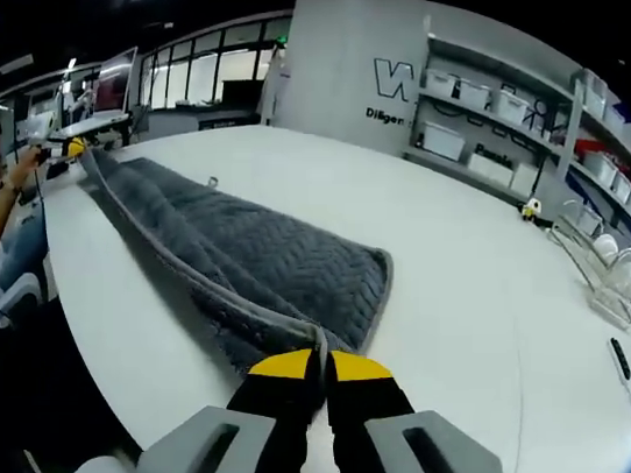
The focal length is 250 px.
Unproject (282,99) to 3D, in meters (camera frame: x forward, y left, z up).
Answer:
(2.731, 0.413, 1.718)

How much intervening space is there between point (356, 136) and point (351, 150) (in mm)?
1919

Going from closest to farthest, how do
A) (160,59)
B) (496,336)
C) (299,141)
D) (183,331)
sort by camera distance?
(183,331) → (496,336) → (299,141) → (160,59)

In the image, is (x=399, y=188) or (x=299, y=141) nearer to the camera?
(x=399, y=188)

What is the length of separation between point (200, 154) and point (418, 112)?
7.915 ft

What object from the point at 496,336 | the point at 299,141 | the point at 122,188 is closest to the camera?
the point at 496,336

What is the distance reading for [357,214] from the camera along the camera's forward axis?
0.427m

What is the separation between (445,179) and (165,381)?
1045 millimetres

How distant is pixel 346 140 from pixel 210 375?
291.7cm

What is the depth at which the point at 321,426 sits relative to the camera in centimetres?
12.9

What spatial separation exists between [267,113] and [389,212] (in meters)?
2.619

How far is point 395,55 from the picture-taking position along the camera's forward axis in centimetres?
207.4

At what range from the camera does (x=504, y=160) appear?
195.9 centimetres

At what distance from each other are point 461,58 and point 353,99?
4.426 feet

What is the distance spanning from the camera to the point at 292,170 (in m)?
0.595

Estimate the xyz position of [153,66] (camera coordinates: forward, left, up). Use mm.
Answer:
(4236, 4254, 4477)

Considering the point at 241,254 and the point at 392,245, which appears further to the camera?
the point at 392,245

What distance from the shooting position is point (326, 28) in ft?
7.077

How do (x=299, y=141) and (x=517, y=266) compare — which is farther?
(x=299, y=141)

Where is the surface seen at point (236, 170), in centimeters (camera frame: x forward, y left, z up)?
(53.8, 18.2, 15.3)

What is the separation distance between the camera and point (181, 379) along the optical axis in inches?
5.43

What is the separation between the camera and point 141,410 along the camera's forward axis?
0.105m

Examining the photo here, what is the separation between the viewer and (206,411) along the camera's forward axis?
0.199 ft
